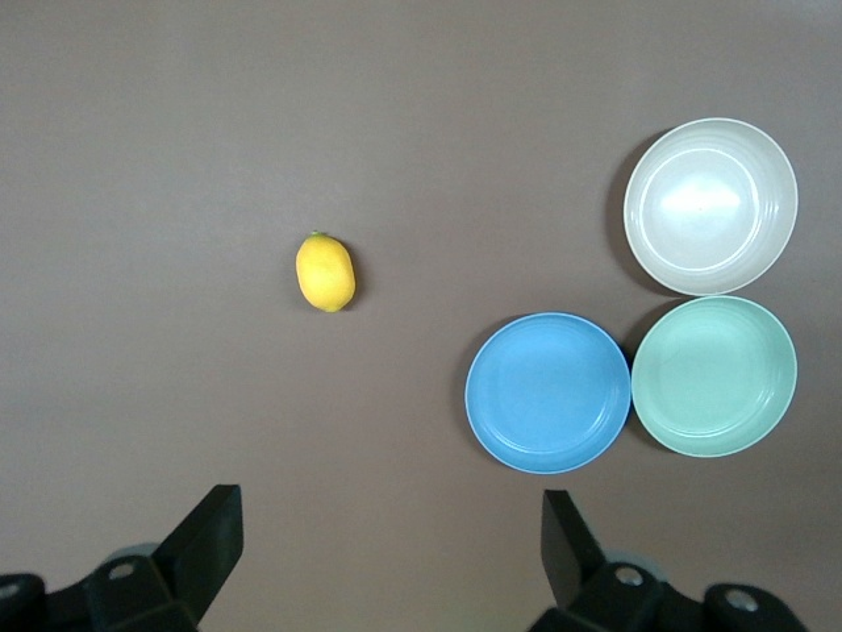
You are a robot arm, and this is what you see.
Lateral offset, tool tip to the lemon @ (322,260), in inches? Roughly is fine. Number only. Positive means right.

-4

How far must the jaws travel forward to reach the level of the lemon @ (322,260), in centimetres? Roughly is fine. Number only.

39

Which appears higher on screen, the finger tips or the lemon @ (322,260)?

the lemon @ (322,260)

